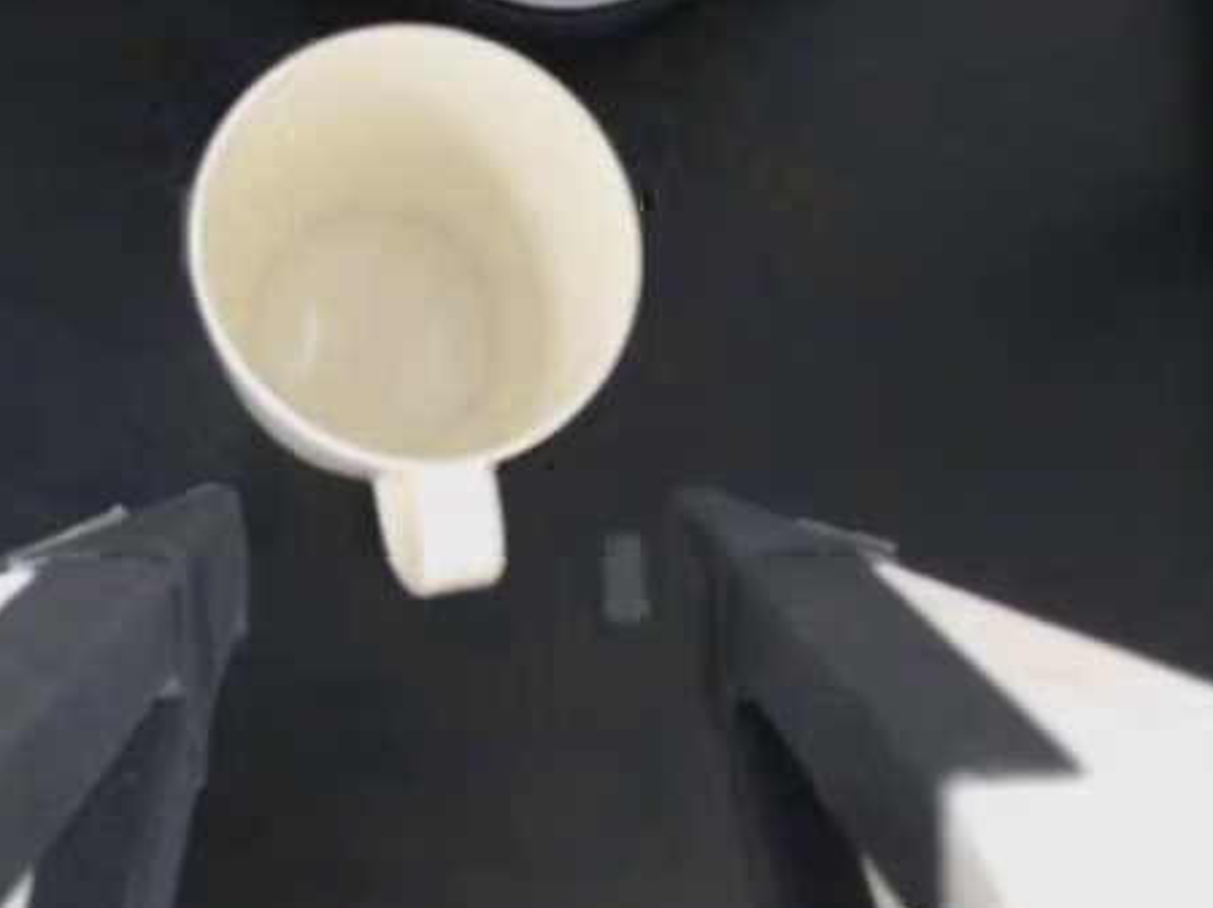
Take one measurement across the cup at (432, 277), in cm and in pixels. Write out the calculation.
Real span ~ 8.0 cm
Edge pixels: (261, 83), (563, 425)
Span in pixels = sqrt((563 - 261)**2 + (425 - 83)**2) = 456 px
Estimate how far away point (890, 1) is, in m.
0.410
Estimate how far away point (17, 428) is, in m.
0.370
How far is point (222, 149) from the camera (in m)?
0.297
